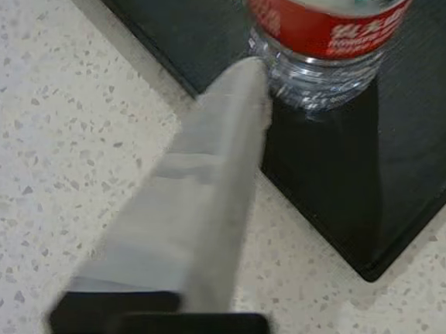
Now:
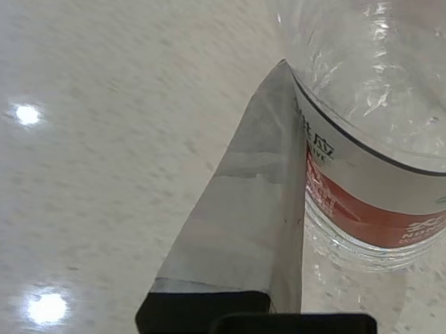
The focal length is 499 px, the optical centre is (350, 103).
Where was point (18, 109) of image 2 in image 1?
out of view
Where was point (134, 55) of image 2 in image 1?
out of view
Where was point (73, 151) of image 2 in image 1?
out of view
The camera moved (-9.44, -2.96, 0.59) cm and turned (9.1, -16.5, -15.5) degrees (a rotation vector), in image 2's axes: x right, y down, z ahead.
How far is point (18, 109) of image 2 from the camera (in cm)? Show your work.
In image 1: out of view, so can't triangulate
Depth by eye ~ 28.3 cm
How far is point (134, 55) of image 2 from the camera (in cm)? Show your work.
In image 1: out of view, so can't triangulate
Depth by eye ~ 30.0 cm
